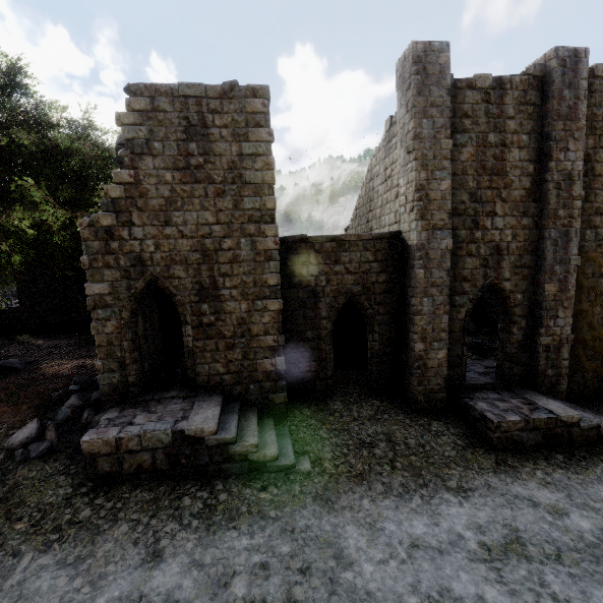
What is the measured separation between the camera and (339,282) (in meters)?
12.4

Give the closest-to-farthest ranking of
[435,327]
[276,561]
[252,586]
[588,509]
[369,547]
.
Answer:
[252,586], [276,561], [369,547], [588,509], [435,327]

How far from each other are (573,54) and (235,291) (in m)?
13.9

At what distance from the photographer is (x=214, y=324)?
35.5ft

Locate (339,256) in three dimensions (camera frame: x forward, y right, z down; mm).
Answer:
(12329, 1414, -1682)

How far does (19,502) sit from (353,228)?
18.1 metres

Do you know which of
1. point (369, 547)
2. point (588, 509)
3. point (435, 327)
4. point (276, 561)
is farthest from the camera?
point (435, 327)

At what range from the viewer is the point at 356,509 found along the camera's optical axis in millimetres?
8250

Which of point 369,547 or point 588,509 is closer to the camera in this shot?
point 369,547

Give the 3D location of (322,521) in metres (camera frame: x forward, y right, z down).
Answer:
(7.88, 0.52, 5.39)

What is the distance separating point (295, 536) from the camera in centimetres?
749

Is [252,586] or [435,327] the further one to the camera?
[435,327]

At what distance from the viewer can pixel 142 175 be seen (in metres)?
9.99

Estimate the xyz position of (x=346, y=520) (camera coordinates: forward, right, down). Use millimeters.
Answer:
(7973, 1104, 5421)

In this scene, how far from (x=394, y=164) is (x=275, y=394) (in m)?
10.2

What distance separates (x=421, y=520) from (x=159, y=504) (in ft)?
21.6

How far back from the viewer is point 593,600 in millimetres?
6510

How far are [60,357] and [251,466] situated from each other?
41.8 feet

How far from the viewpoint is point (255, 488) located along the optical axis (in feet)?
28.4

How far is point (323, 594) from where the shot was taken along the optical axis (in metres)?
6.41

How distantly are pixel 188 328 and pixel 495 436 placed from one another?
10.5m

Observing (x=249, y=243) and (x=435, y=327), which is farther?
(x=435, y=327)

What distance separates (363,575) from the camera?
681cm
